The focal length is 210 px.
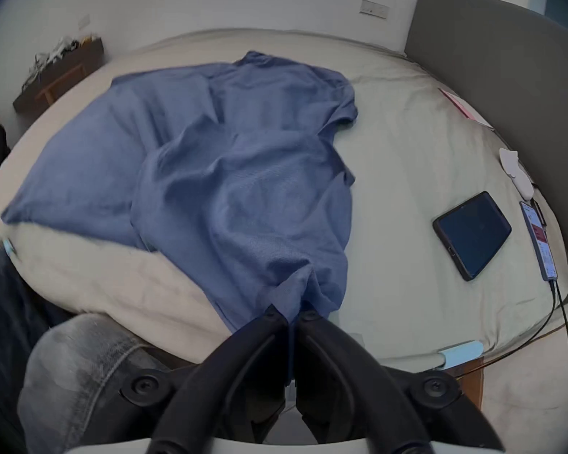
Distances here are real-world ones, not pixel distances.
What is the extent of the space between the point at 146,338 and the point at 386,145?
32.8 centimetres

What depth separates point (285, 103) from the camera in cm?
24.3

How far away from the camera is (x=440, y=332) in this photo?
0.404ft

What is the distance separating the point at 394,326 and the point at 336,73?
418mm

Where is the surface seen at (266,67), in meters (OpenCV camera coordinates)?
(-0.037, -0.298, 0.307)

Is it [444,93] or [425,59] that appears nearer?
[444,93]

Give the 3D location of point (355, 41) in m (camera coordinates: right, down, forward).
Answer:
(0.409, -1.085, 0.816)

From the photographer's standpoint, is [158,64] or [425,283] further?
[158,64]

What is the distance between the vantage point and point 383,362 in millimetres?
117

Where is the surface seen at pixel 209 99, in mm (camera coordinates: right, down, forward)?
(-109, -180, 245)

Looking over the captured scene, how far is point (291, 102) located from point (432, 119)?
0.30 meters

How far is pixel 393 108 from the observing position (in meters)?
0.30

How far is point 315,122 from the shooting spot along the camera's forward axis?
23.5 cm

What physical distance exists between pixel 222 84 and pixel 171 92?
91mm

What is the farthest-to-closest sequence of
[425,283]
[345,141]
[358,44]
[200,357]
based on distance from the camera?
[358,44]
[345,141]
[425,283]
[200,357]

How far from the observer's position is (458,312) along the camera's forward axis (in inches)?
5.11

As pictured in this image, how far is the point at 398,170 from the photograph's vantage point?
8.32 inches

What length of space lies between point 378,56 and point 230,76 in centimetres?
74.6

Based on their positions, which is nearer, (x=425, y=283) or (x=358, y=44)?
(x=425, y=283)

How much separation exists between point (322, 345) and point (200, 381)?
1.81 inches

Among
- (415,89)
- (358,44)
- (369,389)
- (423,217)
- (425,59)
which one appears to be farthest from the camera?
(358,44)

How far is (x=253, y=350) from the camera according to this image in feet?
0.23

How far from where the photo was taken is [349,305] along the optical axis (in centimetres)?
13.9
